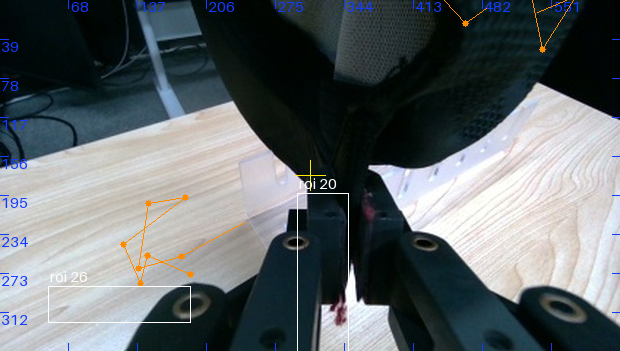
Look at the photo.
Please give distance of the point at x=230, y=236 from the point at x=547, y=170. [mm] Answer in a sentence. It's about 337 mm.
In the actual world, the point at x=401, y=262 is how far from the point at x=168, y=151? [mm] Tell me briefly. Close to 308 mm.
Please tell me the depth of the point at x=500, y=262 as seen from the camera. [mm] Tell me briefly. Somewhere near 257 mm.
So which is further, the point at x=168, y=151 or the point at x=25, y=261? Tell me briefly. Probably the point at x=168, y=151.
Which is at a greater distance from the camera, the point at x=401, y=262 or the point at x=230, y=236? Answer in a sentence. The point at x=230, y=236 is more distant.
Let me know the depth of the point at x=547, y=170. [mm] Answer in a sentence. It's about 339 mm away.
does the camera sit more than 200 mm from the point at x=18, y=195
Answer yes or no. Yes.
